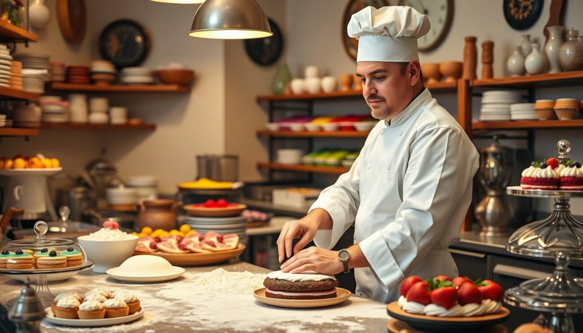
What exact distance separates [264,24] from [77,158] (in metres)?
3.39

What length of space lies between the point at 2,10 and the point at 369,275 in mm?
2324

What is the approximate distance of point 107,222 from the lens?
9.13ft

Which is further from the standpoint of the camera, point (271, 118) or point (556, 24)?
point (271, 118)

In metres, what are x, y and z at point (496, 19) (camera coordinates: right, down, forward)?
(1.35, -0.97, 4.41)

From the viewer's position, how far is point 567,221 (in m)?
1.85

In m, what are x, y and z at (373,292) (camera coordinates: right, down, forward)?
(0.31, 0.48, 2.53)

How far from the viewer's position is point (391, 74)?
97.0 inches

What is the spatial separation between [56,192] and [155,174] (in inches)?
35.8

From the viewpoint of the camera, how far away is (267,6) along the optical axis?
6.07 metres

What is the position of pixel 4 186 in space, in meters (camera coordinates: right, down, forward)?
(-1.83, 0.13, 4.28)

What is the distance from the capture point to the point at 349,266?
2164 millimetres

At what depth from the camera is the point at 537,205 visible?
4176 millimetres

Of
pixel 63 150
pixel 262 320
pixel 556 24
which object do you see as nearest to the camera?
pixel 262 320

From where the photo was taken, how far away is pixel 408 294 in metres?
1.67

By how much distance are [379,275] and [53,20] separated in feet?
13.0

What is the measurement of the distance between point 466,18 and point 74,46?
3.12 metres

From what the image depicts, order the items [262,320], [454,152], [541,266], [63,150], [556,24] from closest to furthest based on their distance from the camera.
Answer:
[262,320], [454,152], [541,266], [556,24], [63,150]

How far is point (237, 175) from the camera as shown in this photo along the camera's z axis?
5.67 m

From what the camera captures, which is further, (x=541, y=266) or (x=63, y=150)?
(x=63, y=150)

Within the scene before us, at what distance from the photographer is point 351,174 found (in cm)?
284

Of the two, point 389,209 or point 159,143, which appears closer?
point 389,209

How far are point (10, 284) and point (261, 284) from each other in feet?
3.05
